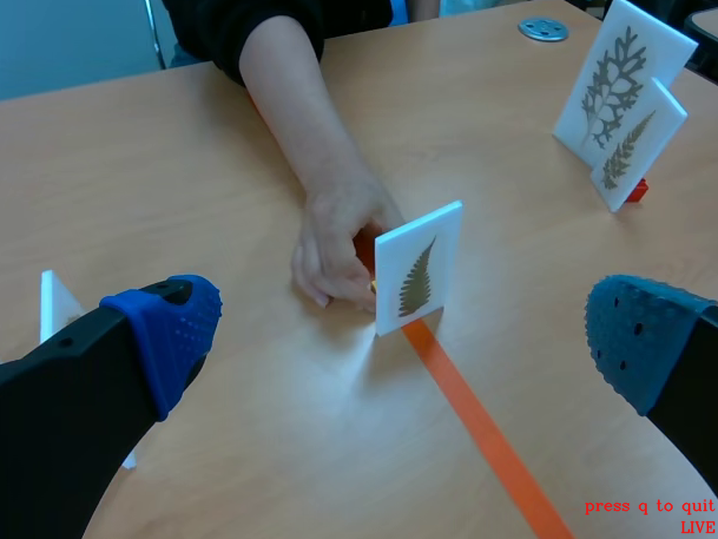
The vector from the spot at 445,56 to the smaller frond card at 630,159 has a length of 12.1 in.
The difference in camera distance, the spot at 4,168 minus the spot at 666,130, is 3.0 in.
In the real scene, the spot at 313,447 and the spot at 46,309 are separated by 6.9 in, point to point.
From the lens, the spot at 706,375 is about 3.0 in away.
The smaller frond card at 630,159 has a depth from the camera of 16.6 in.
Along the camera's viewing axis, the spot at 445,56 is 24.6 in out.
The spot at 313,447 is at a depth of 11.9 in.
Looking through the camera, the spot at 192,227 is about 16.5 in away.
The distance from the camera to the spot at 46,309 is 9.8 in.
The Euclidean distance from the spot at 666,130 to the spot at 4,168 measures 24.1 in.
